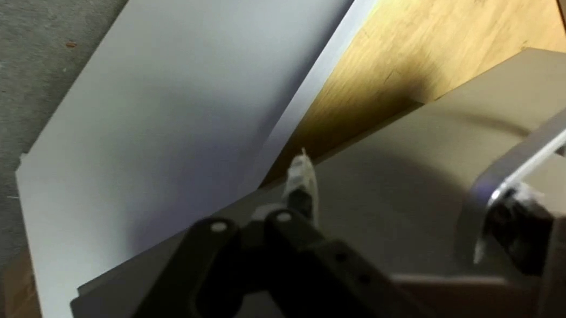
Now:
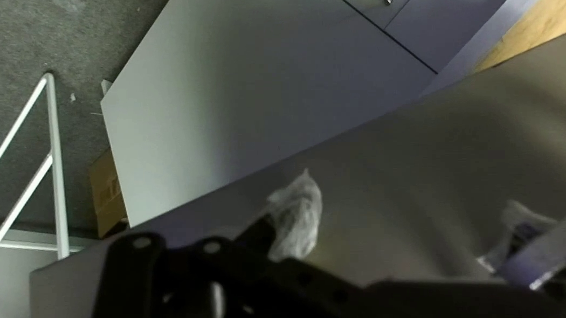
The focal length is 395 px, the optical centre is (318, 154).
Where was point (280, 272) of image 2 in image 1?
on the gripper
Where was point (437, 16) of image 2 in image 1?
out of view
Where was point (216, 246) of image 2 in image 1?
on the gripper
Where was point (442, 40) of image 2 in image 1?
out of view
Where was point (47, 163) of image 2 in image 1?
out of view
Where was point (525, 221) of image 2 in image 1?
on the gripper
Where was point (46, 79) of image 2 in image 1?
out of view
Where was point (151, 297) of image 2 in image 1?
on the gripper
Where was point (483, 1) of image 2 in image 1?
out of view
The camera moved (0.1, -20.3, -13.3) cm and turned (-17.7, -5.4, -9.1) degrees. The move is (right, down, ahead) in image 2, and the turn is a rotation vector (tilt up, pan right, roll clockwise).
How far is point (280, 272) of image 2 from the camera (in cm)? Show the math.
Same point in image 1: it moves with the camera, so can't triangulate
Estimated depth ≈ 9.3 cm
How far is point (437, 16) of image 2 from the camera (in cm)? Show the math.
Same point in image 1: out of view, so can't triangulate
Estimated depth ≈ 48.2 cm
